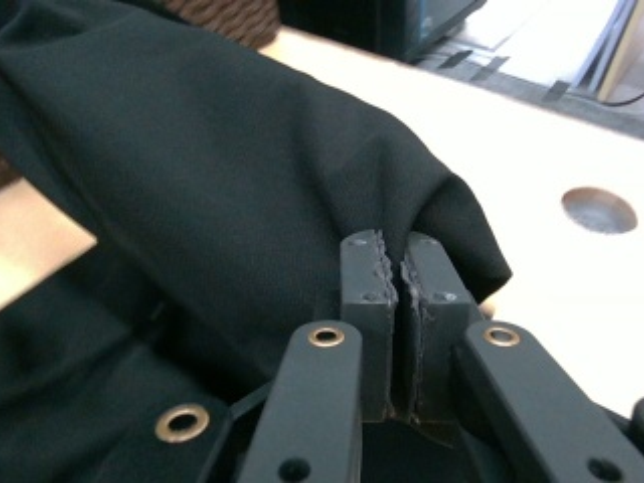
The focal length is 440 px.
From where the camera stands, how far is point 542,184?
0.30 m

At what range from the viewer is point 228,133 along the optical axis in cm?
14.7

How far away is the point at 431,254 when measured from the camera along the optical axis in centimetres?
9.4

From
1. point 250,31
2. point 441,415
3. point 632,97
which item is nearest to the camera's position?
point 441,415

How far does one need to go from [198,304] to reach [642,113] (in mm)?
1635

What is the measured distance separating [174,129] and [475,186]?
8.88 inches

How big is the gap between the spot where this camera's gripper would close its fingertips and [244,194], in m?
0.05

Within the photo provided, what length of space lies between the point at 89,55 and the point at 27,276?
201 mm

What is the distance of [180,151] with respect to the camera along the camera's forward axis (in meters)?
0.14

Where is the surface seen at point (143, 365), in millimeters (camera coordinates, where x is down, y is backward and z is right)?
(67, -243, -96)

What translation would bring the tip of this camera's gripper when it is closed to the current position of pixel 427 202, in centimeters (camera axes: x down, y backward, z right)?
(-1.7, -0.3, 1.2)

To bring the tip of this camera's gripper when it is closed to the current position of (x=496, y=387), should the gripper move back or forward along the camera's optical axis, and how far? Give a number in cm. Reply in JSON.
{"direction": "back", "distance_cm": 5.3}

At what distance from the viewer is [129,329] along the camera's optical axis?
0.854ft

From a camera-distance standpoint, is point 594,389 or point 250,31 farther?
point 250,31

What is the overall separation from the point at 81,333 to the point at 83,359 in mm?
20

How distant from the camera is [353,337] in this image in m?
0.07

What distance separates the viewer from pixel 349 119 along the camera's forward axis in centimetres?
13.6

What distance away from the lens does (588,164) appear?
1.013 feet

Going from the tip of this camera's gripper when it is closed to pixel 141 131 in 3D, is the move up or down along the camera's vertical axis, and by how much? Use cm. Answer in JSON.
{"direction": "up", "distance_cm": 4.3}

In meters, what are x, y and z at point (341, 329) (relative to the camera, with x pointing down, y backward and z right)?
(0.015, -0.073, 0.003)

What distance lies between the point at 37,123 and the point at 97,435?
0.14m

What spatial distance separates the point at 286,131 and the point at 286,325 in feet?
0.21

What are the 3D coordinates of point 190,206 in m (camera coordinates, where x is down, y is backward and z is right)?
(-0.010, -0.131, -0.038)

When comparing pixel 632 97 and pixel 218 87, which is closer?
pixel 218 87

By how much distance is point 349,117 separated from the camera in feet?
0.45

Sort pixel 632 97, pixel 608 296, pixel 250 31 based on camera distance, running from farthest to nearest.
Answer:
1. pixel 632 97
2. pixel 250 31
3. pixel 608 296

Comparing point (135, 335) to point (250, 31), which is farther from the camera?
point (250, 31)
